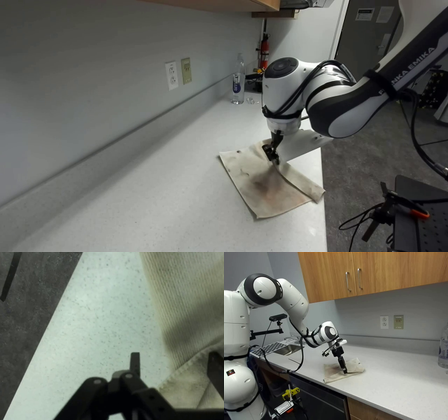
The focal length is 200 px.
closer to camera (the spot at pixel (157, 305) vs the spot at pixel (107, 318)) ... the spot at pixel (157, 305)
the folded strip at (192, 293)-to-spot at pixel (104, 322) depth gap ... 2.6in
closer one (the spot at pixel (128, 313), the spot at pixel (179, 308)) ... the spot at pixel (179, 308)
